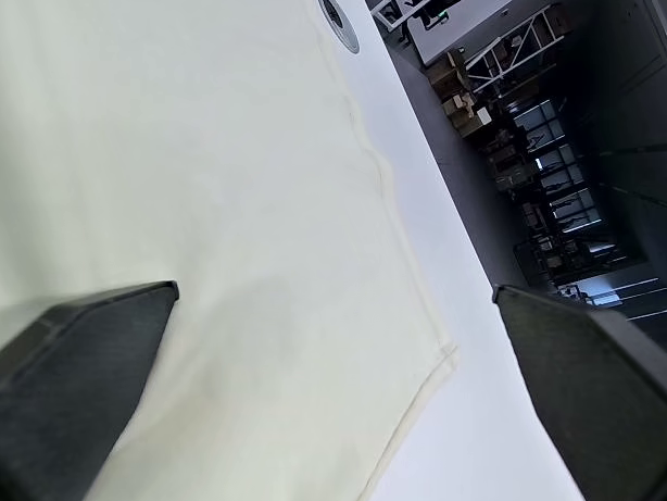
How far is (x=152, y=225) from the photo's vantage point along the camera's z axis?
0.11 metres

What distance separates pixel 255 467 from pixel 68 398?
0.07 metres

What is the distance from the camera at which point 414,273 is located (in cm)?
25.9

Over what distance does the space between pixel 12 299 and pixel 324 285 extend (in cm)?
11.3

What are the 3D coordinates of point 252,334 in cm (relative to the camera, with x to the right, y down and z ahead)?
(-3.0, 3.1, 12.1)

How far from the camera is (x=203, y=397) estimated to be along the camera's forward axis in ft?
0.33

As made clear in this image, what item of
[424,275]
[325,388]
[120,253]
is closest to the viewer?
[120,253]

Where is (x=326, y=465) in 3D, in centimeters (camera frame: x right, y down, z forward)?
(-0.3, 8.3, 12.3)

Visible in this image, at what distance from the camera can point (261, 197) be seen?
0.511 feet

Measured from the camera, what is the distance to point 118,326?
69 mm

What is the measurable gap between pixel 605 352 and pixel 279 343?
0.335ft

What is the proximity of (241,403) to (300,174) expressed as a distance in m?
0.13

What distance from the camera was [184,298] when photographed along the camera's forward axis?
107 millimetres

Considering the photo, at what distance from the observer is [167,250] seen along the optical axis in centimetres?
11.0

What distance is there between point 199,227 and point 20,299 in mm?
55

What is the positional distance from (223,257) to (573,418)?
0.11m

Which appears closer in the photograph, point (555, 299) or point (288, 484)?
point (555, 299)

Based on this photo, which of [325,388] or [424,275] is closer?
[325,388]

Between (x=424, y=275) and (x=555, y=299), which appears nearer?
(x=555, y=299)

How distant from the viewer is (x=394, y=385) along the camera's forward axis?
17.7cm

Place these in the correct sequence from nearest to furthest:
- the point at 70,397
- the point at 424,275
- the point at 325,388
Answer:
1. the point at 70,397
2. the point at 325,388
3. the point at 424,275

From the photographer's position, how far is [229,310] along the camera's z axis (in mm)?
118

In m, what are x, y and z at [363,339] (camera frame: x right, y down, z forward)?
(0.016, 0.047, 0.172)
